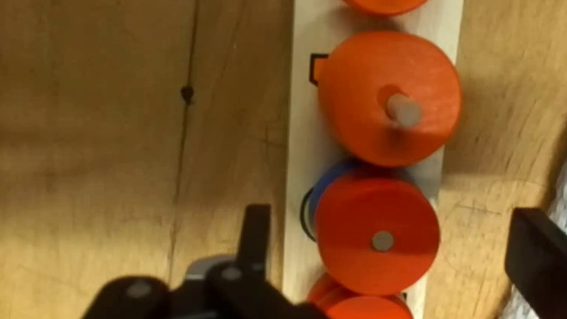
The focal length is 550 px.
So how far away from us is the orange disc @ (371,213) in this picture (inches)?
Maybe 6.3 inches.
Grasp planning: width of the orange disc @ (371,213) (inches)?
About 1.4 inches across.
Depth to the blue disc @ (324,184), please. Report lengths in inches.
7.1 inches or so.
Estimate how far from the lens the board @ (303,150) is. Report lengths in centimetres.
Close to 18.7 centimetres.
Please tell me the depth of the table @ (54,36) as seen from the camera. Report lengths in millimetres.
Around 177 millimetres.
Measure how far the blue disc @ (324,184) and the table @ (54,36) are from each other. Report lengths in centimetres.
9.9 centimetres
